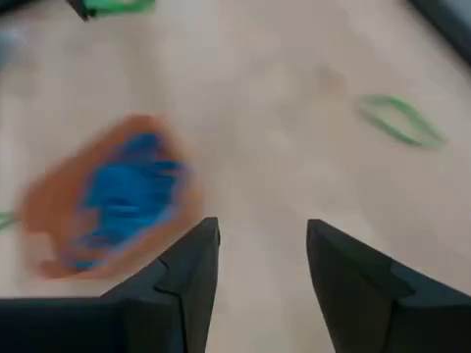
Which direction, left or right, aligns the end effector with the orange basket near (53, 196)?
left
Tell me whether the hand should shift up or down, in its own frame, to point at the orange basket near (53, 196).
down
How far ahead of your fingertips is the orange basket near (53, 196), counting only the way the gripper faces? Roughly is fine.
roughly 19cm
